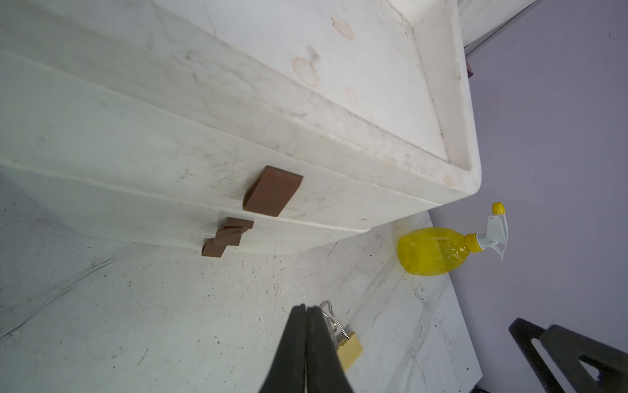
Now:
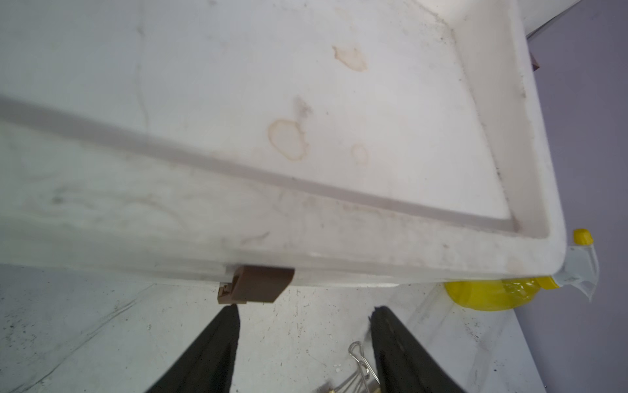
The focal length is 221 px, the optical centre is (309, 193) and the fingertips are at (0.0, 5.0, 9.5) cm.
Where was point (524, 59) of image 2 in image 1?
[461, 53]
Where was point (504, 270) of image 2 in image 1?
[442, 182]
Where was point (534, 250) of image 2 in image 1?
[461, 176]
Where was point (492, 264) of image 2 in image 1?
[435, 175]
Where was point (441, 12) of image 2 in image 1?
[405, 14]
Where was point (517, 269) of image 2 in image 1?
[451, 183]
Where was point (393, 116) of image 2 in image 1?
[373, 77]
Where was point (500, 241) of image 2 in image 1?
[441, 164]
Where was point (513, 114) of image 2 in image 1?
[452, 90]
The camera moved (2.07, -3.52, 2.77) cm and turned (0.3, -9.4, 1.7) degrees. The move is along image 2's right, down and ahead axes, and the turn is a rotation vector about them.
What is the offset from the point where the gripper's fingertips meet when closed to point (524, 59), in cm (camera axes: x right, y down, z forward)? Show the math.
Same point in image 1: (461, 53)
Lens distortion: small, but non-square pixels can throw off triangulation
Depth by eye: about 13.3 cm
Right of the camera: about 13.1 cm
Down from the camera: about -7.6 cm
From the fingertips = (right, down, depth) - fingertips = (13.1, -7.6, 13.3) - (0.0, 5.0, 9.5) = (13.1, -12.6, 3.8) cm
Between the fingers? no
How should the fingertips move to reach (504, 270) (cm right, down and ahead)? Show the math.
Same point in image 1: (442, 182)
Lens distortion: small
With the camera's turn undone = (442, 182) rotated by (-0.3, 9.4, -1.7) degrees = (497, 177)
Disparity in y = 177 - 270 = -93 px
Pixels from centre = 177 - 193 = -16 px
Depth = (focal length * move down - pixels from centre * move ahead) / disparity = (221 * (-3.52) - (-16) * 2.77) / (-93) = (-777.92 - (-44.32)) / (-93) = -733.6 / (-93) = 7.9 cm
Right of the camera: about 7.0 cm
Down from the camera: about 2.6 cm
From the fingertips = (right, down, depth) - fingertips = (7.0, 2.6, 7.9) - (0.0, 5.0, 9.5) = (7.0, -2.4, -1.6) cm
Between the fingers? no
